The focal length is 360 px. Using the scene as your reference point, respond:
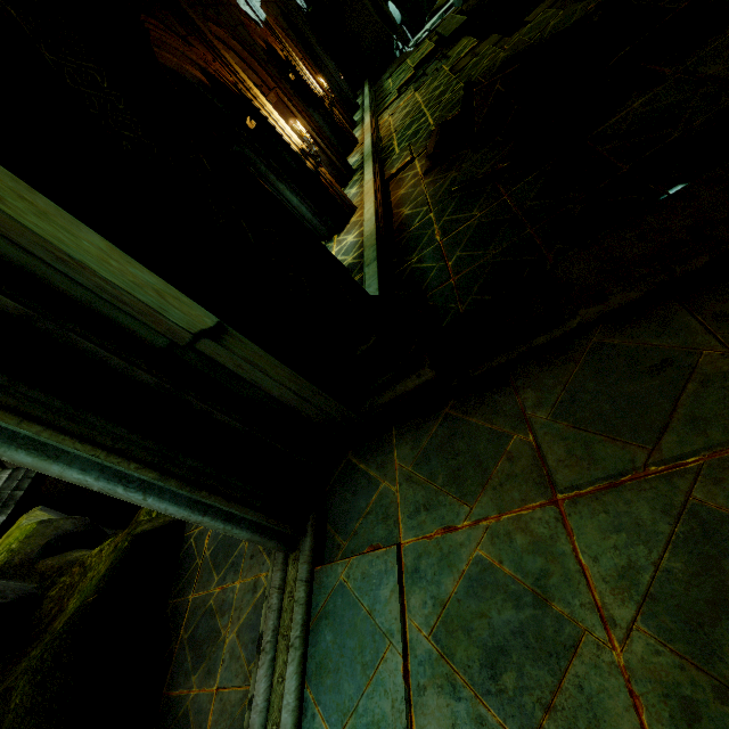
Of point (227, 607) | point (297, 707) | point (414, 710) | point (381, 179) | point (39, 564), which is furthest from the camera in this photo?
point (381, 179)

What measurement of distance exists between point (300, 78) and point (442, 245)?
991cm

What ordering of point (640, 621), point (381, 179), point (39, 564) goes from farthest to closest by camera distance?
point (381, 179) → point (39, 564) → point (640, 621)

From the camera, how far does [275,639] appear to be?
2756 mm

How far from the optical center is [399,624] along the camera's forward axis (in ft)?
7.39

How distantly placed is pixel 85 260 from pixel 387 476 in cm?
254

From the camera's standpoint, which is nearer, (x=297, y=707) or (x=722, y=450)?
(x=722, y=450)

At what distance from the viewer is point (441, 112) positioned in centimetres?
932

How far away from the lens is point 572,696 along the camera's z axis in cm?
162

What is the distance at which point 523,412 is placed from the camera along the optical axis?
8.29 ft

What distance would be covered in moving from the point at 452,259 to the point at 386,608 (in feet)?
15.2

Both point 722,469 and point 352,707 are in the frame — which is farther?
point 352,707

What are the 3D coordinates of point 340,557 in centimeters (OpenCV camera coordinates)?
(-20, 154, 291)

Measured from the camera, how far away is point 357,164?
11609mm

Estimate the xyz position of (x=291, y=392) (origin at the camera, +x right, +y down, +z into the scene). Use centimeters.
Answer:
(-59, 22, 291)

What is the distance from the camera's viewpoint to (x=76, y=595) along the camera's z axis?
5.60 metres

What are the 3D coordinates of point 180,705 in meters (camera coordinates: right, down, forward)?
(-1.94, 3.59, 3.84)

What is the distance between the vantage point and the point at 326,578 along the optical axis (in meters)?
2.81

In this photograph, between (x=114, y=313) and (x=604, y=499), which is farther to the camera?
(x=114, y=313)

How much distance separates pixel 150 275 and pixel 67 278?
503 millimetres

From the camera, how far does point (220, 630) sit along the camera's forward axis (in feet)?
13.3

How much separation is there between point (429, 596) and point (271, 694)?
1395mm

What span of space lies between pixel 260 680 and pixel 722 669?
2.71 m
